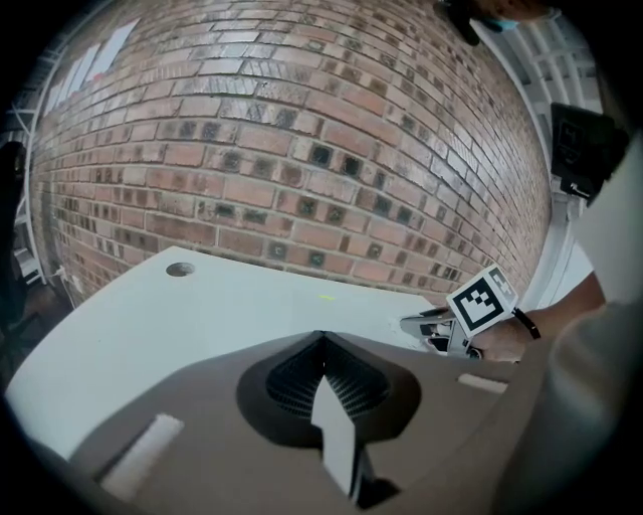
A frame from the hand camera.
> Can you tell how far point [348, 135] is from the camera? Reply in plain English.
Roughly 290 mm from the viewpoint.
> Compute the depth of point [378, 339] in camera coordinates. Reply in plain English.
Looks like 243 mm.
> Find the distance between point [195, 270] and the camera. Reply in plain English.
Maybe 256 mm.
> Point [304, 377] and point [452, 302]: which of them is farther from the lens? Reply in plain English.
Point [452, 302] sits farther back.
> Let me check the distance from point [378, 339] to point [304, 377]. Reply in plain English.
My estimate is 216 mm.
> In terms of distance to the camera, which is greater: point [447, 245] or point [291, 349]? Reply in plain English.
My answer is point [447, 245].
